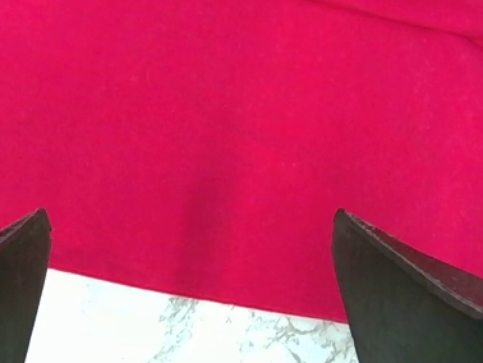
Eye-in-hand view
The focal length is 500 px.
1. How far is the red cloth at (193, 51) from where the fingertips are?
Close to 8 inches.
